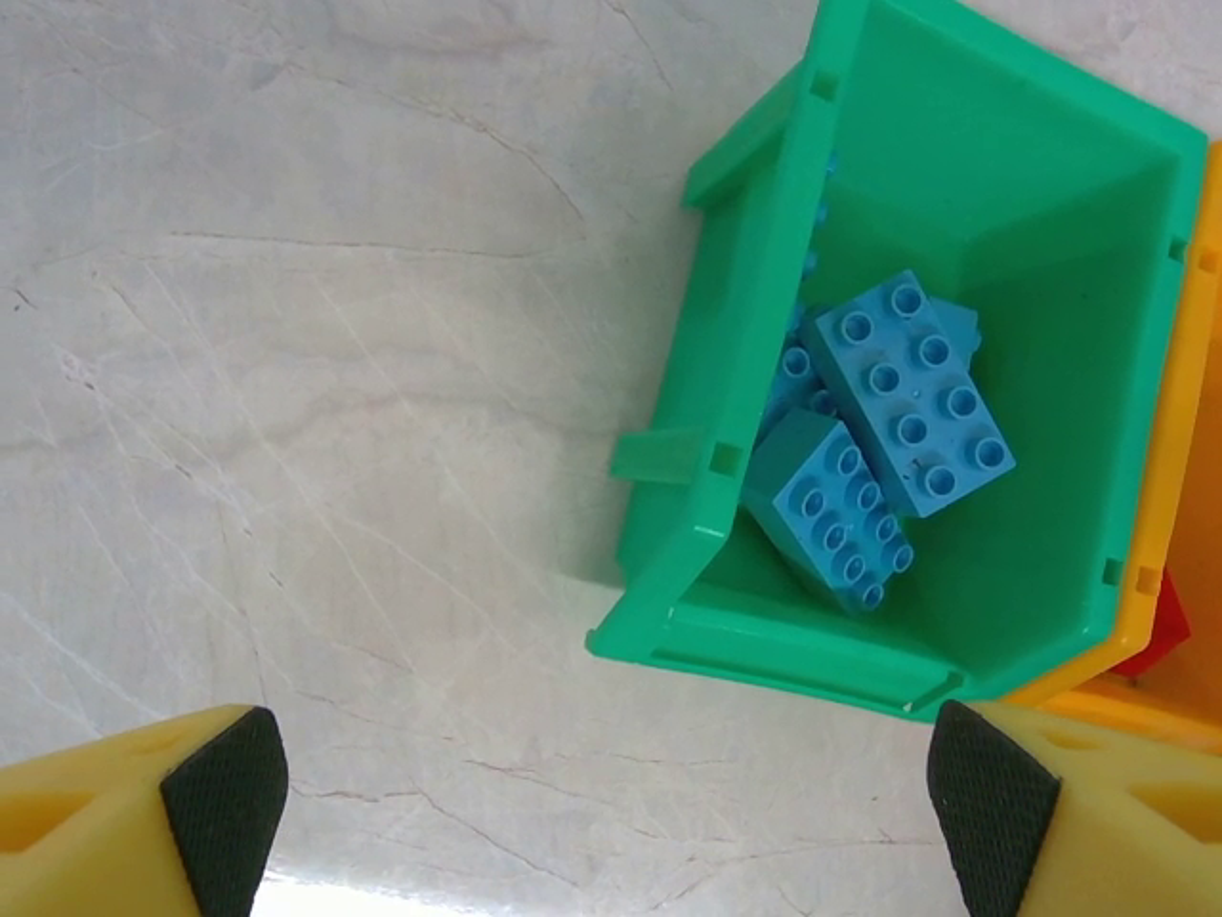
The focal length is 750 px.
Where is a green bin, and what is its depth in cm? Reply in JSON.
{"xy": [1070, 249], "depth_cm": 22.6}
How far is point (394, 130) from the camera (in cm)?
22.1
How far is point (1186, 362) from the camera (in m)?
0.198
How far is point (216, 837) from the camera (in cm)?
7.8
